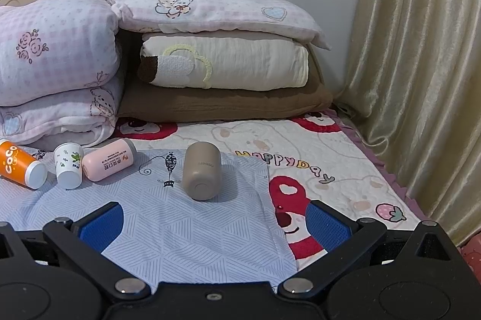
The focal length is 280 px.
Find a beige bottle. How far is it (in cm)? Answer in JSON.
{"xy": [201, 170], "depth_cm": 51.5}
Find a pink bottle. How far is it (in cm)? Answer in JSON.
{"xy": [108, 159], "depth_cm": 54.8}
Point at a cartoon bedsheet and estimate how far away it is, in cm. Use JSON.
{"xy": [293, 165], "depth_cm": 69.7}
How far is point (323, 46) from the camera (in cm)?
81.6
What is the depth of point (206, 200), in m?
0.544
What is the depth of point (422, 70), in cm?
81.6
